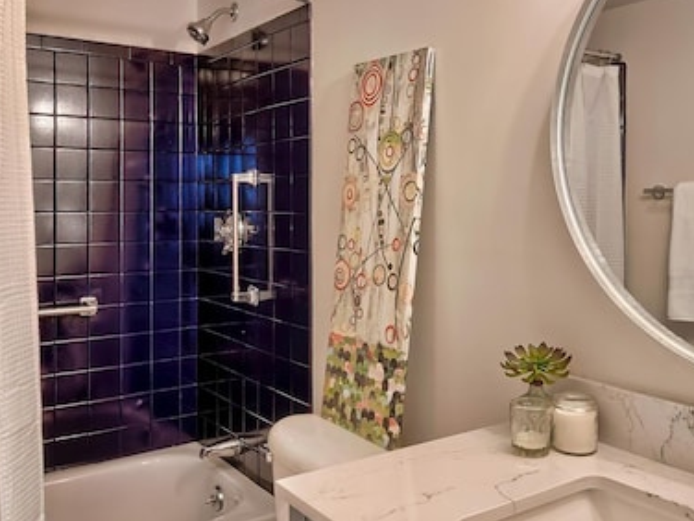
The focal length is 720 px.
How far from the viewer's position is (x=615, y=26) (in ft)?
4.26

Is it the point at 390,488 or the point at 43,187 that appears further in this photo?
the point at 43,187

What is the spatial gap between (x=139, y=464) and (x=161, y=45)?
1620 millimetres

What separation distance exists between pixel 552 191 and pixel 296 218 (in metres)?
1.05

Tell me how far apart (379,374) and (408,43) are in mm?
814

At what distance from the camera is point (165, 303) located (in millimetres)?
2913

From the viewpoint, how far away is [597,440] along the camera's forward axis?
1291 millimetres

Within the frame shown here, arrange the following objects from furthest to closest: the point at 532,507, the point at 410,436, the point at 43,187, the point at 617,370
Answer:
1. the point at 43,187
2. the point at 410,436
3. the point at 617,370
4. the point at 532,507

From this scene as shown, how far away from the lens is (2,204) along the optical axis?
1.72 m

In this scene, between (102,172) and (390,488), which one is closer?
(390,488)

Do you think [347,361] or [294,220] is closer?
[347,361]

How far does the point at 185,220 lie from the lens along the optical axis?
9.67 feet

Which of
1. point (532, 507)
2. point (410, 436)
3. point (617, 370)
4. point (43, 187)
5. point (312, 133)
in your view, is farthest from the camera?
point (43, 187)

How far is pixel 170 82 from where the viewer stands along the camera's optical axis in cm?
291

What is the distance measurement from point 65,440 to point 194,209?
101 centimetres

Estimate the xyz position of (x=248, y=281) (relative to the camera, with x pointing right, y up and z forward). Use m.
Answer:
(-0.35, -0.08, 2.59)

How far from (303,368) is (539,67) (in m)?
1.22

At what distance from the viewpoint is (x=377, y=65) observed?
186cm

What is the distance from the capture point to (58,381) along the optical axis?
2709 mm

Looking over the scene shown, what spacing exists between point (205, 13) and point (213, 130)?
475 mm

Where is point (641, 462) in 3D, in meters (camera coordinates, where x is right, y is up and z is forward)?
(0.51, -0.35, 1.21)

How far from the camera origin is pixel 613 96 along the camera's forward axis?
1316 mm

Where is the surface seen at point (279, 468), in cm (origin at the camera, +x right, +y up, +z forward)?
(-17, -53, 181)
